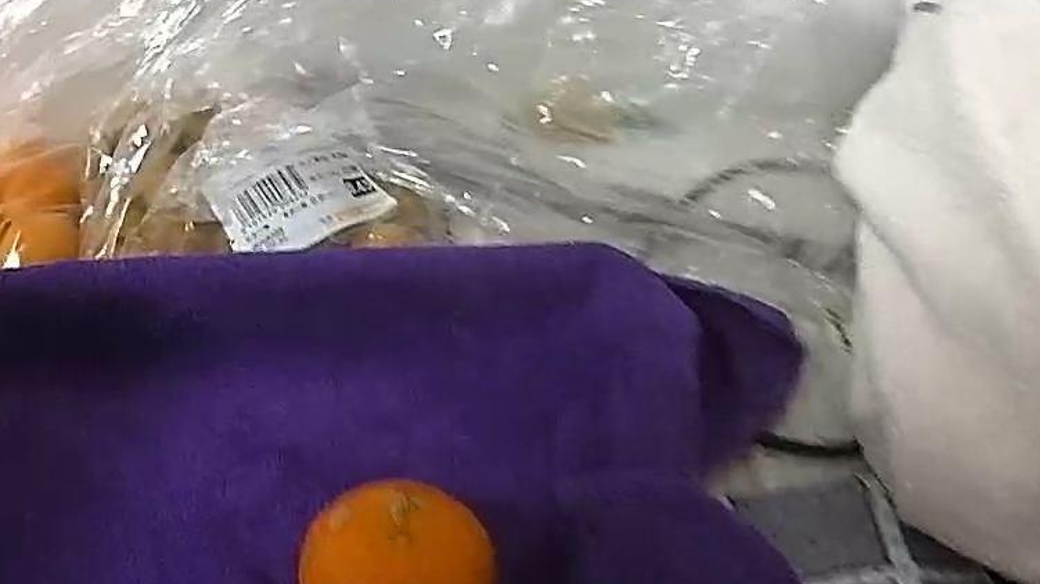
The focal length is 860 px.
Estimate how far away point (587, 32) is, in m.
0.27
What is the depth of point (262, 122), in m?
0.25
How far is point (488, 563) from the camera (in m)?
0.17
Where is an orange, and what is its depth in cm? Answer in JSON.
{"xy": [398, 576], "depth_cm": 16.4}
